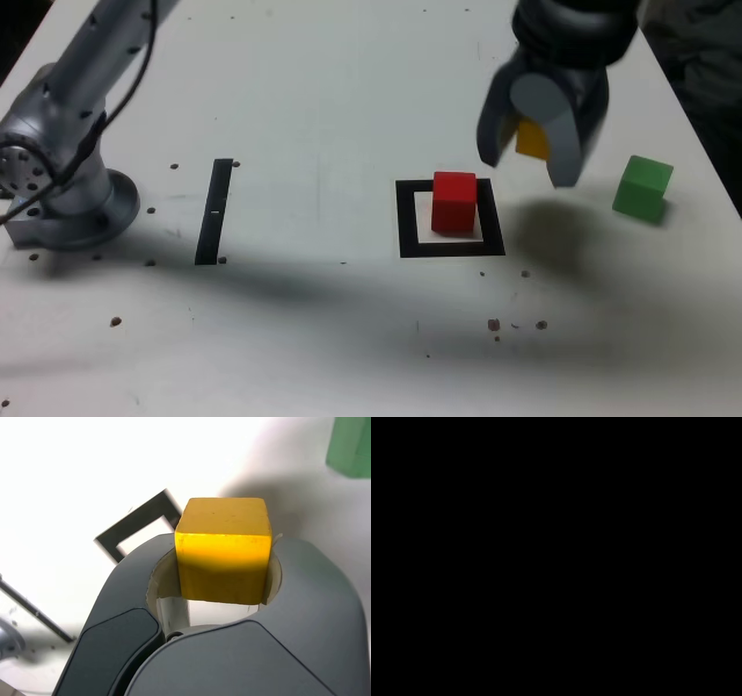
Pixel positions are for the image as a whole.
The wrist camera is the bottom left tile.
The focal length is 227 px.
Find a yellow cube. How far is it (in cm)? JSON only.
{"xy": [223, 549], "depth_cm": 9.3}
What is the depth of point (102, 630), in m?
0.070
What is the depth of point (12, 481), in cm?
21.9
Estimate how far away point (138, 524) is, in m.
0.218
